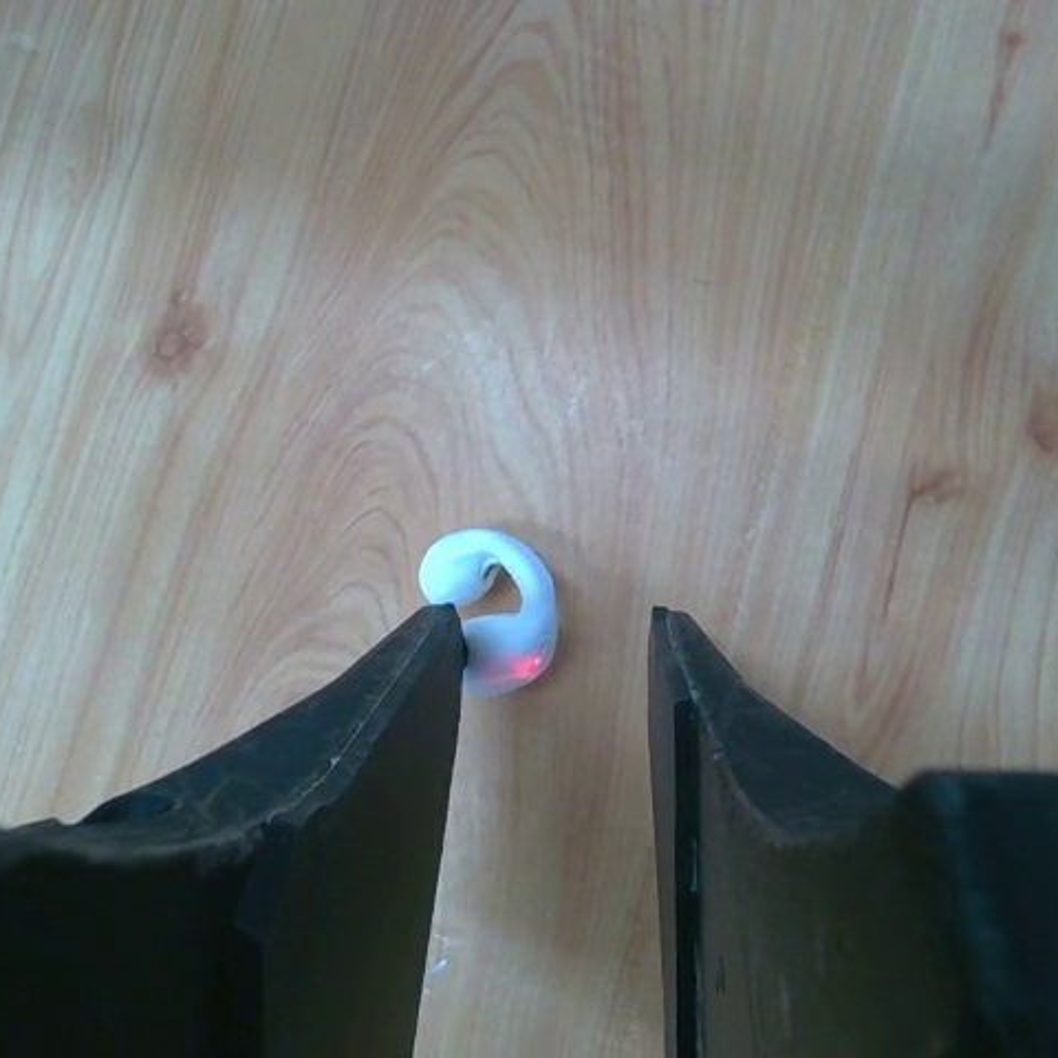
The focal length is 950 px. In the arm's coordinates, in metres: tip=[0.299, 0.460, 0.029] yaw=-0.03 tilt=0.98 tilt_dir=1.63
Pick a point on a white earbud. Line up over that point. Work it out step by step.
White earbud: pixel (510, 638)
Spot straight below the gripper: (554, 636)
Gap right in the image: about -0.008 m
Gap up in the image: about 0.000 m
Image right, in the arm's axes = (cos(yaw), sin(yaw)) = (cos(-0.03), sin(-0.03)) = (1.000, -0.030)
Image up, in the arm's axes = (-sin(yaw), cos(yaw)) = (0.030, 1.000)
Move = gap right * image right + gap up * image up = -0.008 * (1.000, -0.030) + 0.000 * (0.030, 1.000) = (-0.008, 0.000) m
Target = tip + move = (0.299, 0.460) + (-0.008, 0.000) = (0.291, 0.460) m
Length of the move = sqrt((-0.008)^2 + 0.000^2) = 0.008 m
Lined up already (within 0.02 m)? 0.008 < 0.02, so yes
